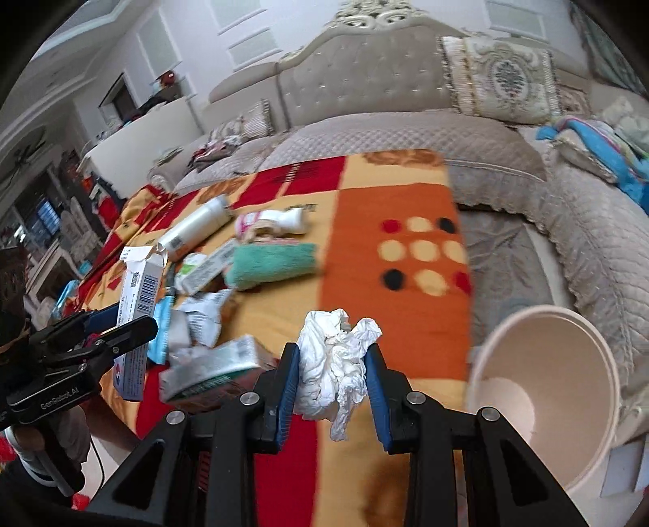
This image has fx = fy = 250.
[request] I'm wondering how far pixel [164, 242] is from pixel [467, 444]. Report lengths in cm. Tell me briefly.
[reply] The real-world distance between pixel [467, 444] and pixel [164, 242] is approximately 51.9 centimetres.
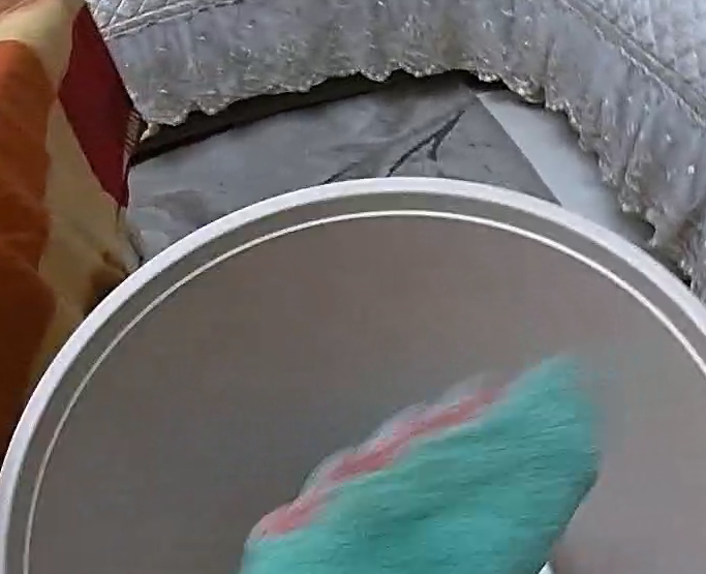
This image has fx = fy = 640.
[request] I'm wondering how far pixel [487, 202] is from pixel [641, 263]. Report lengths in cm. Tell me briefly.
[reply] The real-world distance between pixel [641, 263] and pixel [487, 202] is approximately 6.2 centimetres.
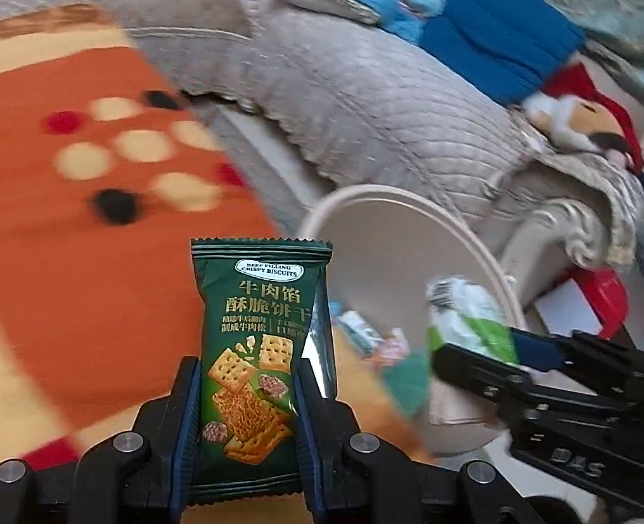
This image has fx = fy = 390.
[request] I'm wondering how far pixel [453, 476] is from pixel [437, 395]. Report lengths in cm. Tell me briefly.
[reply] The real-world distance between pixel [437, 395] and pixel [453, 476] is approximately 9.5 centimetres.
